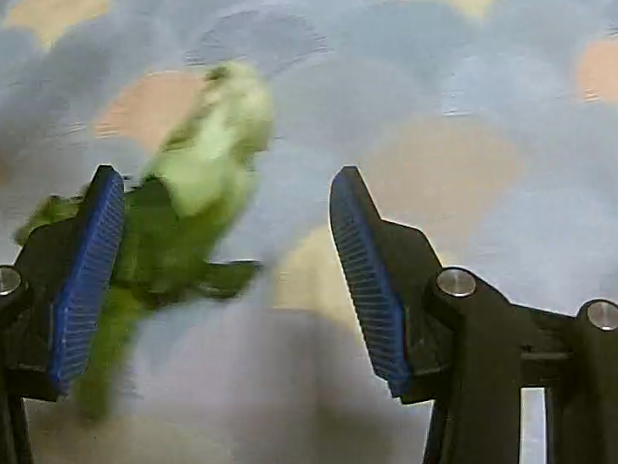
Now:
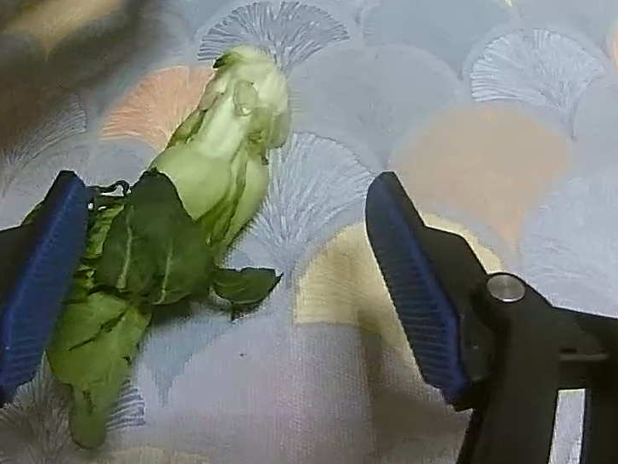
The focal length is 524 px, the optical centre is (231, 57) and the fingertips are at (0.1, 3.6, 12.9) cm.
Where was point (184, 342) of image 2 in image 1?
[175, 325]
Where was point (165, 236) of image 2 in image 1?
[162, 233]
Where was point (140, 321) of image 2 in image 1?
[137, 308]
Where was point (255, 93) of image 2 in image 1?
[246, 103]
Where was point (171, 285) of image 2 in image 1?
[166, 275]
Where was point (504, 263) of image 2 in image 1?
[454, 264]
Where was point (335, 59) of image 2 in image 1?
[312, 70]
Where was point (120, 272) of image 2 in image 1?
[128, 266]
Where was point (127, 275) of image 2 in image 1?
[135, 268]
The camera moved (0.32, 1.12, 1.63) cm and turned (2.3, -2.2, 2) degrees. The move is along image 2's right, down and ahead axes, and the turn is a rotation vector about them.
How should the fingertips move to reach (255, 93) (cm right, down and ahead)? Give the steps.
Match in image 1: (246, 103)
Lens distortion: small
Corrected for the turn = (246, 103) rotated by (-2.3, 2.2, -2) degrees = (268, 123)
Parallax in y = 123 - 93 = 30 px
Pixels from centre = 123 - 57 = 66 px
Depth = (focal length × move down - pixels from centre × move ahead) / parallax = (524 × 1.12 - 66 × 1.63) / 30 = (586.88 - 107.58) / 30 = 479.3 / 30 = 16.0 cm
Right of the camera = (x - centre x) × depth / focal length = (255 - 231) × 16.0 / 524 = 0.7 cm
Down from the camera = (y - centre y) × depth / focal length = (93 - 57) × 16.0 / 524 = 1.1 cm
Offset = (right, down, depth) - fingertips = (0.7, 1.1, 16.0) - (0.1, 3.6, 12.9) = (0.6, -2.5, 3.1) cm
Would the fingertips close on that exact spot? no
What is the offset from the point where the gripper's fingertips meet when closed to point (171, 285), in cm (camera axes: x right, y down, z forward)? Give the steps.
Match in image 1: (166, 275)
Lens distortion: large, but it mostly cancels out here
Corrected for the turn = (166, 275) rotated by (-2.3, 2.2, -2) degrees = (193, 301)
Parallax in x = 193 - 171 = 22 px
Pixels from centre = 193 - 231 = -38 px
Depth = (focal length × move right - pixels from centre × move ahead) / parallax = (524 × 0.32 - (-38) × 1.63) / 22 = (167.68 - (-61.94)) / 22 = 229.62 / 22 = 10.4 cm
Right of the camera ≈ -1.3 cm
Down from the camera ≈ 4.9 cm
Offset = (right, down, depth) - fingertips = (-1.3, 4.9, 10.4) - (0.1, 3.6, 12.9) = (-1.4, 1.3, -2.5) cm
Would the fingertips close on that exact spot? maybe
